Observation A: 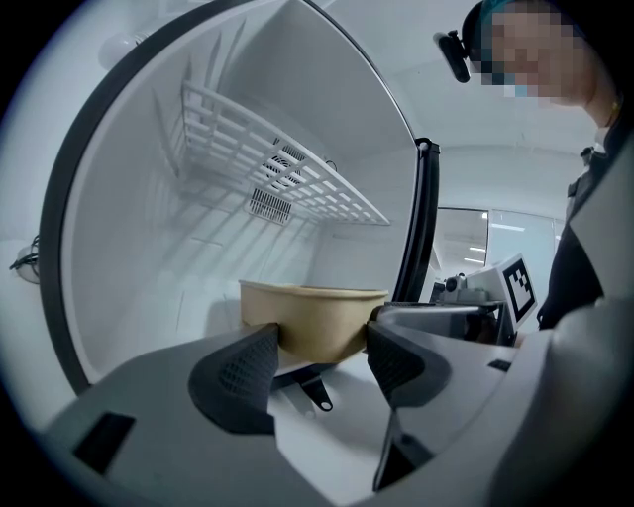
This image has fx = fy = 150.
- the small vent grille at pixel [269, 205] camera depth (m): 0.296
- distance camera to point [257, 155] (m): 0.158
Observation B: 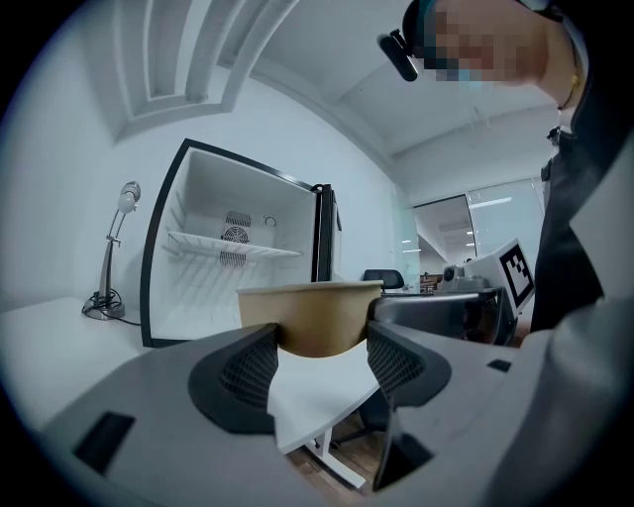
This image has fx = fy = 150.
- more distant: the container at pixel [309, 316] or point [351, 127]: point [351, 127]
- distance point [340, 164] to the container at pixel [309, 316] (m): 1.398
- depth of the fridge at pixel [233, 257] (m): 0.490
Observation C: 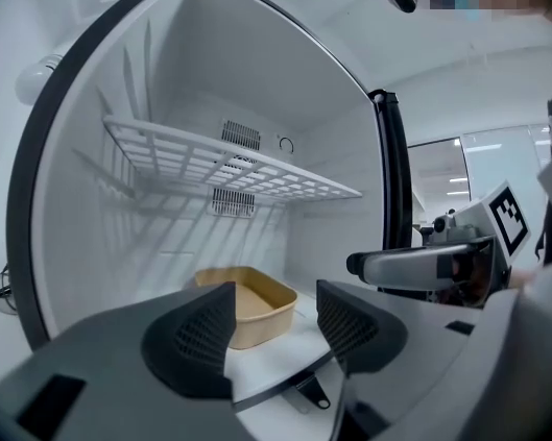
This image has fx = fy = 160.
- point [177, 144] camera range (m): 0.113
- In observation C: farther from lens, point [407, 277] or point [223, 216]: point [223, 216]
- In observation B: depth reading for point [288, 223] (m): 0.557
